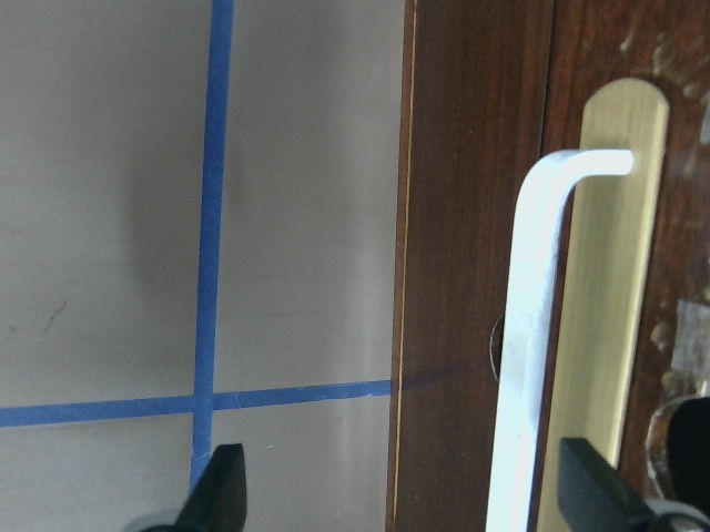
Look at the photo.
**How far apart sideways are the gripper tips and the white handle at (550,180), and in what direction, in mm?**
Right 41 mm.

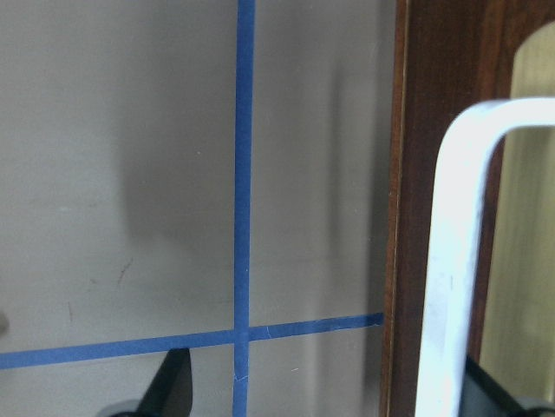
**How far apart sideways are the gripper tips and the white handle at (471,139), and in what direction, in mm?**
Right 46 mm.

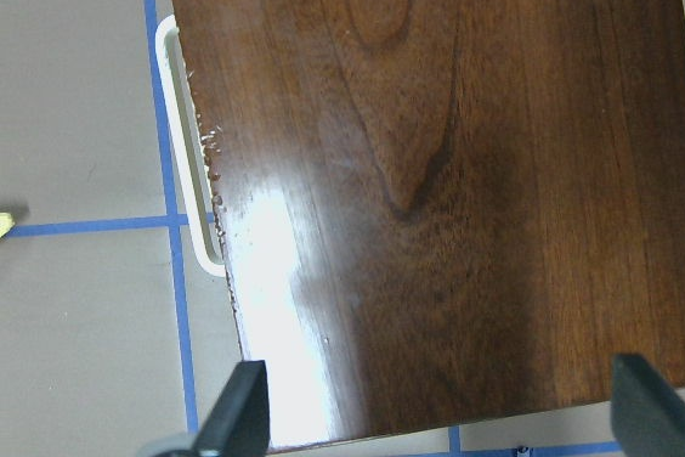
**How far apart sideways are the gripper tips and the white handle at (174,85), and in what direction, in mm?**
Left 156 mm.

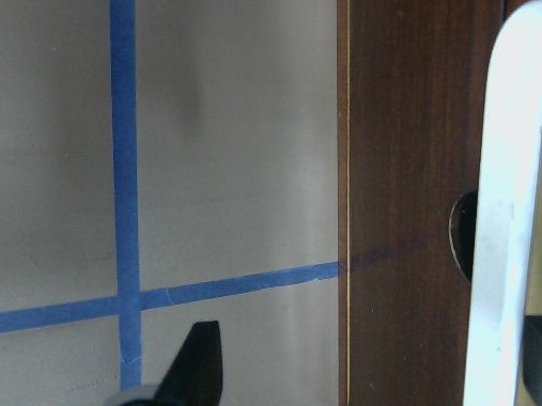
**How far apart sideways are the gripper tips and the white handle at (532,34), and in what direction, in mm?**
Right 33 mm.

